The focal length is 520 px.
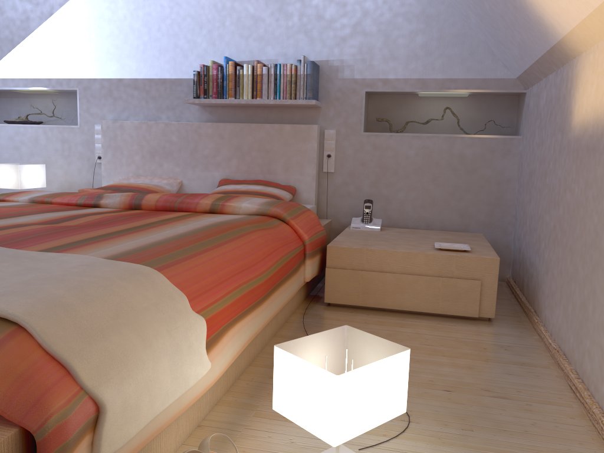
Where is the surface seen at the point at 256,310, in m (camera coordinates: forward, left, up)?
(1.81, 0.16, -0.29)

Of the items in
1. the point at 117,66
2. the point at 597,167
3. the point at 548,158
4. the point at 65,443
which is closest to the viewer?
the point at 65,443

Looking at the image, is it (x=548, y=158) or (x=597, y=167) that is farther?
(x=548, y=158)

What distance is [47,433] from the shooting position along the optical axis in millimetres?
833

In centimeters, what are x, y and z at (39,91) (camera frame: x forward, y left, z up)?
(420, 211, 108)

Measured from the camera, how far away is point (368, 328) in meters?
2.46

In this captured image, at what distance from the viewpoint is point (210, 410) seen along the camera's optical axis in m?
1.64

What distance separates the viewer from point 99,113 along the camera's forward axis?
13.1 ft

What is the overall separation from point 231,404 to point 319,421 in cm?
57

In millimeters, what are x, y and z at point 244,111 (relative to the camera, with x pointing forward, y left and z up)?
(3724, 409, 817)

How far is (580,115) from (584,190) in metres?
0.33

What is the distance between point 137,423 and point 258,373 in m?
0.89

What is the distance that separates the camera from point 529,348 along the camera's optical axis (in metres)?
2.26

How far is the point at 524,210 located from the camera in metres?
3.11

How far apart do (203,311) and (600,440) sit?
122 cm

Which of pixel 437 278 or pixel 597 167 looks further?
pixel 437 278

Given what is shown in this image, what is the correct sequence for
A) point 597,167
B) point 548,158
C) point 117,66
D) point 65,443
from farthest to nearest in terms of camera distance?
point 117,66 → point 548,158 → point 597,167 → point 65,443

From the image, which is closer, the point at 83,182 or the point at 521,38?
the point at 521,38

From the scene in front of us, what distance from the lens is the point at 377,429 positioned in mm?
1560

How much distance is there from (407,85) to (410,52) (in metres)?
0.21

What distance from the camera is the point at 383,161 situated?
11.6ft

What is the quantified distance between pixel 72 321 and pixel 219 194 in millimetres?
1892

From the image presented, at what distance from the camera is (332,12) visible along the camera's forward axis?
138 inches
